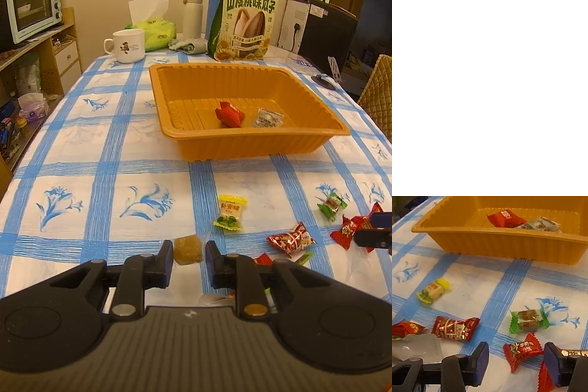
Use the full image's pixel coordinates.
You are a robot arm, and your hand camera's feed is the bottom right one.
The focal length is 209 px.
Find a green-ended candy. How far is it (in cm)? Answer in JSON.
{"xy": [529, 320], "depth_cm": 21.9}
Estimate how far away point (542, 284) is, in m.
0.27
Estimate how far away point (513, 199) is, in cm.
39.7
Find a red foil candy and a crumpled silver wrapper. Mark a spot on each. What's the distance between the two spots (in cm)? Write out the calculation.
Red foil candy: pixel (455, 328), depth ≈ 22.0 cm
Crumpled silver wrapper: pixel (404, 348), depth ≈ 20.2 cm
Gap across the image ≈ 6.1 cm
Depth gap = 22.0 - 20.2 = 1.8 cm
Total distance = √(gap across the image² + depth gap²) = √(6.1² + 1.8²) = 6.4 cm
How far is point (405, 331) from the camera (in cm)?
21.1
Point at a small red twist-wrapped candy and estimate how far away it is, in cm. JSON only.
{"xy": [522, 351], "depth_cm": 19.1}
